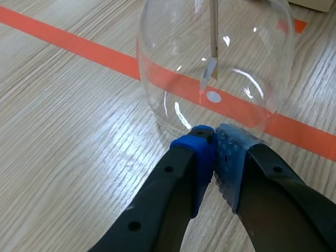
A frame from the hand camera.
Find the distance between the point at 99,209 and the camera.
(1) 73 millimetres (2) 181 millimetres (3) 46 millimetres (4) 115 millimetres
2
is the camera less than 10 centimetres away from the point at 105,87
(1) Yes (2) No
2
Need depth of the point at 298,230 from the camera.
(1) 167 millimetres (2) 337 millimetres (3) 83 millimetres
3
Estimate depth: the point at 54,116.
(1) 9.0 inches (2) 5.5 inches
1
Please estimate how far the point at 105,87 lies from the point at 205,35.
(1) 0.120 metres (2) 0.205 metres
1
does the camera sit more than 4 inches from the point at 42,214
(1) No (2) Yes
2
